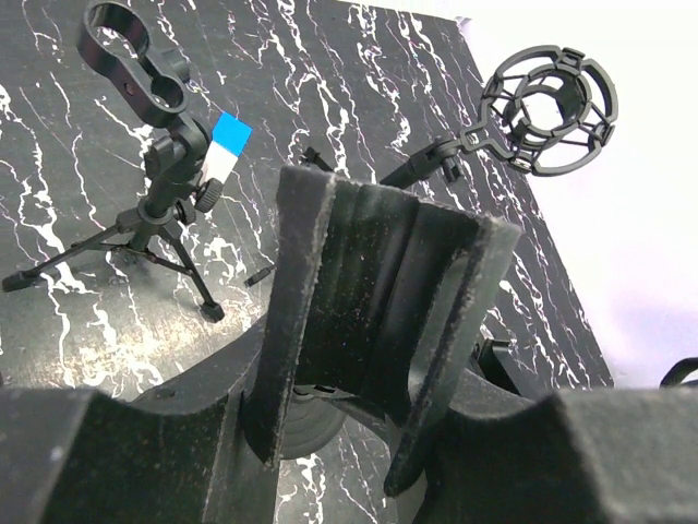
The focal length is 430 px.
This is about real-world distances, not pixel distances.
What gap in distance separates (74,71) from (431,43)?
54.8cm

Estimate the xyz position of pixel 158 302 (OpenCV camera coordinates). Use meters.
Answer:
(-0.157, 0.032, 0.367)

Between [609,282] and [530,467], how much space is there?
2.591 feet

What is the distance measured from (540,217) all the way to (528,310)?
18.9 centimetres

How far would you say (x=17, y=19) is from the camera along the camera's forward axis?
0.37m

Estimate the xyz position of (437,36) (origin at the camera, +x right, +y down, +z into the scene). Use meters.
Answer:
(0.166, -0.393, 0.728)

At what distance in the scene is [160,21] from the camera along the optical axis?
447 mm

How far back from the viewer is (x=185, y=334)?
14.65 inches

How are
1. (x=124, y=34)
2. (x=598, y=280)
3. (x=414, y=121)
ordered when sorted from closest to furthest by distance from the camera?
(x=124, y=34), (x=414, y=121), (x=598, y=280)

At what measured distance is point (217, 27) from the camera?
0.48m

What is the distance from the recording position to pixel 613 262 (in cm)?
69.4

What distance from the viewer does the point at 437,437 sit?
6.8cm

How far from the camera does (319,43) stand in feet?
1.86

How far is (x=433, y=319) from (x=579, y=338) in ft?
2.41

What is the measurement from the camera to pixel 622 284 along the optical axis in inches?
27.21

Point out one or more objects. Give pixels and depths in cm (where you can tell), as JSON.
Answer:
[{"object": "ring mount", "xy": [549, 109]}, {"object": "tripod", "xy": [164, 207], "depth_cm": 27.2}]

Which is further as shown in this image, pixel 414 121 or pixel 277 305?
pixel 414 121

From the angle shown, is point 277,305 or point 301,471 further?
point 301,471
